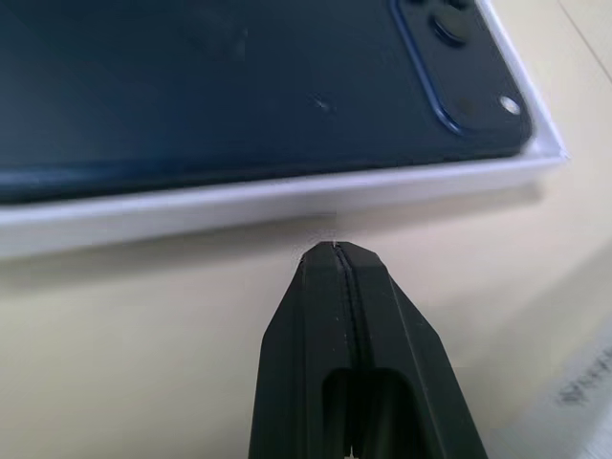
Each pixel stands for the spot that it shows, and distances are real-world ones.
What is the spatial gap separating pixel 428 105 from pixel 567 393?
92 mm

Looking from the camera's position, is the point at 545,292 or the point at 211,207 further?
the point at 545,292

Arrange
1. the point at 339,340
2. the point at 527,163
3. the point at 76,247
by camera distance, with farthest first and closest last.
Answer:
1. the point at 527,163
2. the point at 76,247
3. the point at 339,340

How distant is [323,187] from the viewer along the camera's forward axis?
9.0cm

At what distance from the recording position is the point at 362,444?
0.063 m

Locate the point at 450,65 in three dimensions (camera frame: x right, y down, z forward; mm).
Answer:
(48, -52, 119)

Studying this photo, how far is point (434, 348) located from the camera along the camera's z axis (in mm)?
63

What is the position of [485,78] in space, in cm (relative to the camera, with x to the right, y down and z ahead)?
(6.0, -4.9, 12.2)

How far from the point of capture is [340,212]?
102 millimetres

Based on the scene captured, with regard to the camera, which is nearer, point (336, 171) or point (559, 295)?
point (336, 171)

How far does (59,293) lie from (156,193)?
0.098 ft

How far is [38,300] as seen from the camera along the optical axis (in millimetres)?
78

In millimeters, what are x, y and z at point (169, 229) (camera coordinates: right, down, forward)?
(-31, 0, 88)

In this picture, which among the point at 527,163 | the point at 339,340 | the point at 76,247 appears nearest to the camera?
the point at 339,340

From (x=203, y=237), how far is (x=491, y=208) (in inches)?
3.80

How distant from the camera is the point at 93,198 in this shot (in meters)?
0.076

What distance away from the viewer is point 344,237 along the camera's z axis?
99 mm

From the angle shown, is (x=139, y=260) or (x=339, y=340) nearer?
(x=339, y=340)

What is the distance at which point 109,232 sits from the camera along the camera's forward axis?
8.2 centimetres

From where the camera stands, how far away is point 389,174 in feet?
0.323

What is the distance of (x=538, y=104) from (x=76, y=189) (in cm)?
16.3

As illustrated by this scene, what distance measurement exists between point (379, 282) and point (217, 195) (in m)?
0.039

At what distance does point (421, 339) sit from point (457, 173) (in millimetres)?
62
